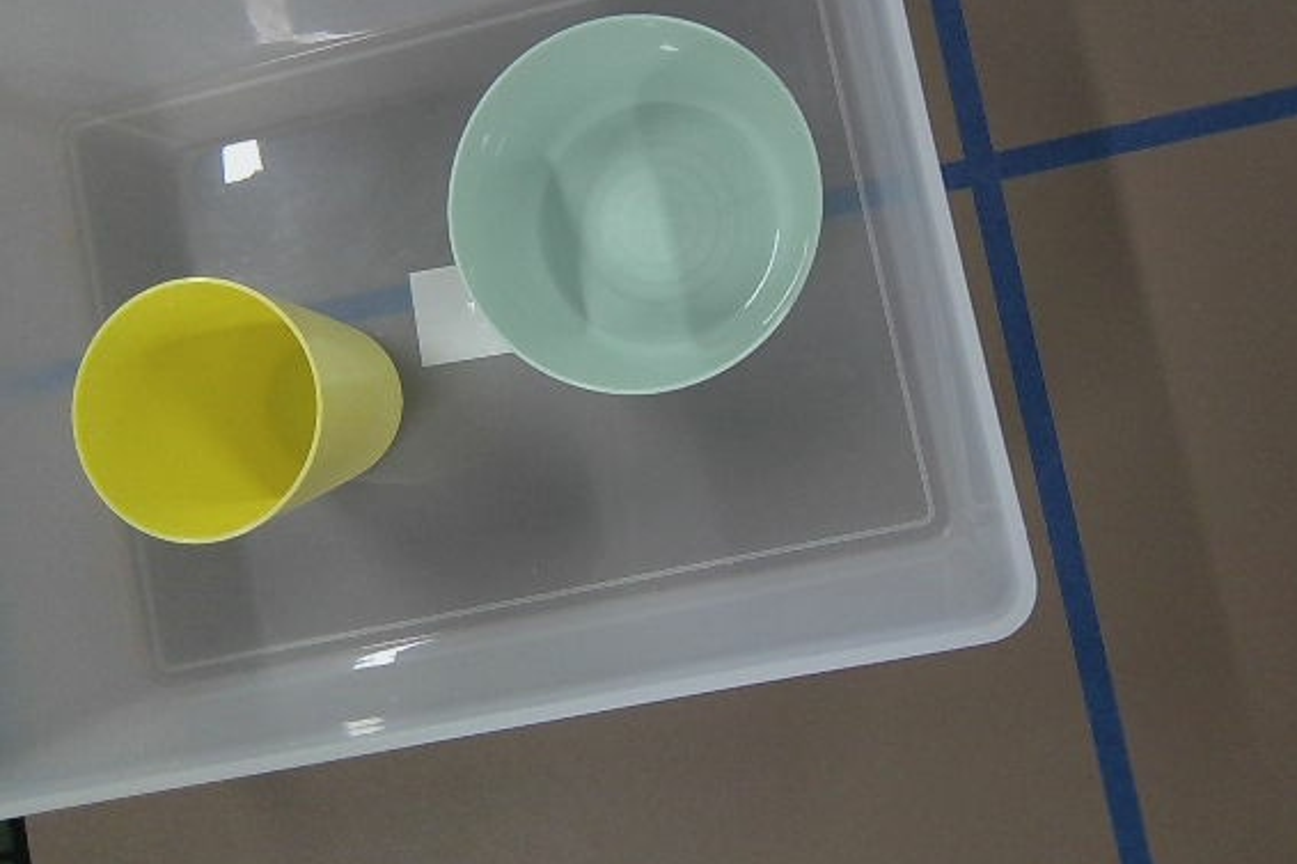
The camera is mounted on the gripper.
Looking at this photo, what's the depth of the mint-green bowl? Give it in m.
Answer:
0.380 m.
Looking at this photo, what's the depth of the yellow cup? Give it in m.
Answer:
0.362 m.
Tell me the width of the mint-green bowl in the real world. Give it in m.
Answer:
0.121 m.
